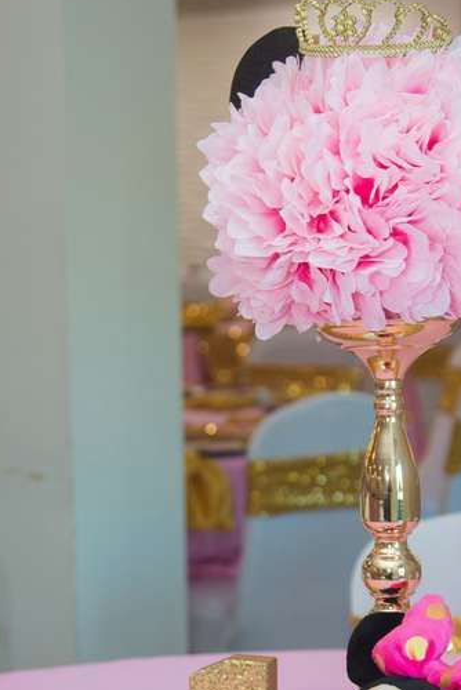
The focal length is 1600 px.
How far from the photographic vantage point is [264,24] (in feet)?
44.1

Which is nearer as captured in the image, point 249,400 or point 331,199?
point 331,199

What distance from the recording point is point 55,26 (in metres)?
2.89

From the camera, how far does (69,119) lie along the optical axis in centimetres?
290

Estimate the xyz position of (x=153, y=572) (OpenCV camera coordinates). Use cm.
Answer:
(-15, 45, 314)

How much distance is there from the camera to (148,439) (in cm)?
310

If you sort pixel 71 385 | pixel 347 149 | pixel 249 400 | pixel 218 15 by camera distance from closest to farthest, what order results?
pixel 347 149
pixel 71 385
pixel 249 400
pixel 218 15

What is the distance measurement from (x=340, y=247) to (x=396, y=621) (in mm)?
260

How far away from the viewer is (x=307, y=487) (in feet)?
10.8

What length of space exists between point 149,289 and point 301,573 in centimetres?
69

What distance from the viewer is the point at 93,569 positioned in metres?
3.01

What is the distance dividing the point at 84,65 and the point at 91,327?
0.47 m

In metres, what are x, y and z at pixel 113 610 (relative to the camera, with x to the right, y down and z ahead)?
(-0.22, 0.51, 3.05)

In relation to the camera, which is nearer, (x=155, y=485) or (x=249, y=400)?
(x=155, y=485)

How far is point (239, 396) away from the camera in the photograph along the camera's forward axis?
421cm

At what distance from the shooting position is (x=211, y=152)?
1.12 meters

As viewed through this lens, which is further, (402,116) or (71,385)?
(71,385)

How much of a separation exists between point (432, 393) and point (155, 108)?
398 cm

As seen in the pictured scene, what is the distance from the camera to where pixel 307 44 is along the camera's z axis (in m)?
1.11

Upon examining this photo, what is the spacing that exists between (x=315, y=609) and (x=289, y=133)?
2355mm

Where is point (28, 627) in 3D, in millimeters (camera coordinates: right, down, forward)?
(-390, 544, 3071)

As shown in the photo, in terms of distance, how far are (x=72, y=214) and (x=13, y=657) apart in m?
0.87

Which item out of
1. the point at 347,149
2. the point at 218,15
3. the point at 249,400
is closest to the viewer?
the point at 347,149
